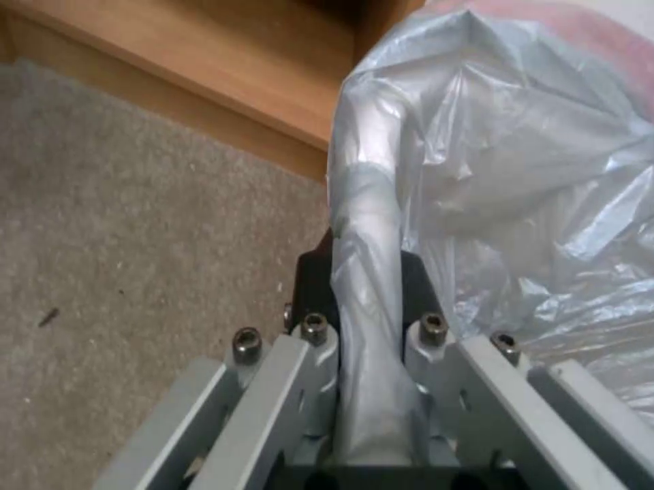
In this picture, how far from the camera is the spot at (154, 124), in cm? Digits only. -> 38.3
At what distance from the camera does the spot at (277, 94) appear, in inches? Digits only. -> 14.7
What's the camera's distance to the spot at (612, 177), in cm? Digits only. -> 15.1
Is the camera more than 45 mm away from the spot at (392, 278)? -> yes
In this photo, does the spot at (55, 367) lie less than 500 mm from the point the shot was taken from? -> yes
